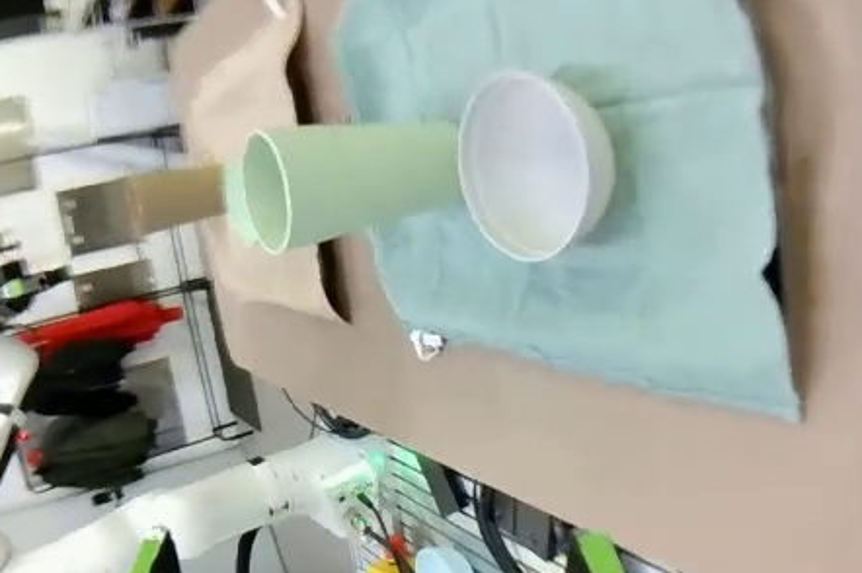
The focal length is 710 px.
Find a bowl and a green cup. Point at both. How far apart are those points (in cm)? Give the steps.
Bowl: at (535, 145), depth ≈ 42.5 cm
Green cup: at (318, 184), depth ≈ 44.6 cm
Offset in the image plane ≈ 13.8 cm
Depth offset = 44.6 - 42.5 = 2.1 cm
Distance = sqrt(offset in the image plane^2 + depth offset^2) = sqrt(13.8^2 + 2.1^2) = 14.0 cm
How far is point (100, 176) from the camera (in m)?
3.986
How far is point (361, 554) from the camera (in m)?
1.355
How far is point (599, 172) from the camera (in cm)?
37.0
